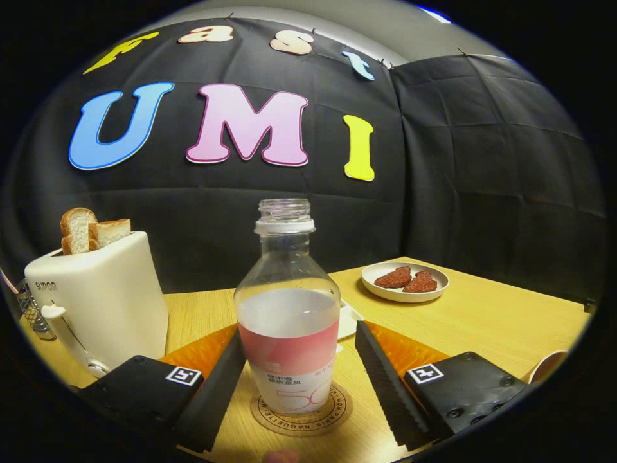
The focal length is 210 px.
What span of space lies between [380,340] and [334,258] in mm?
574

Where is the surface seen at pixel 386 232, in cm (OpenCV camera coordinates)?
(32.8, 0.3, 84.4)

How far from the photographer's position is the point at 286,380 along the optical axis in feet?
0.314

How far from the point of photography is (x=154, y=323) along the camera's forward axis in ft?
0.570

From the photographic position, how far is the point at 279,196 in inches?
21.31

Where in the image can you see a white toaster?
[98,301]

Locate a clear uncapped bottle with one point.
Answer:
(287, 322)

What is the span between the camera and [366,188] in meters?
0.743

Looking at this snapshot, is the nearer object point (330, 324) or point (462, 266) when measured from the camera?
point (330, 324)

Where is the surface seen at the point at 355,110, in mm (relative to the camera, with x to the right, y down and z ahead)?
(187, -555, 693)

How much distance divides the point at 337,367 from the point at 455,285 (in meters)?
0.377

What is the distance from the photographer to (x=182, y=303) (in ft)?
1.069

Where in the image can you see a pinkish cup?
(546, 366)

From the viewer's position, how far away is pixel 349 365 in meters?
0.198

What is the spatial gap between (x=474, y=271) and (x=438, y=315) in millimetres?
667

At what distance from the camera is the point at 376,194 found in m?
0.784

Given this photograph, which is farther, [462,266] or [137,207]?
[462,266]

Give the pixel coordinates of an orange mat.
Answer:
(198, 354)

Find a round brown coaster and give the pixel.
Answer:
(303, 426)

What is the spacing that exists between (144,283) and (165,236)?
0.248 metres

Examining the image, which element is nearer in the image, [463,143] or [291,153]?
[291,153]

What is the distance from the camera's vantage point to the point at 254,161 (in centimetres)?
49.2

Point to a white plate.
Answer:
(405, 281)
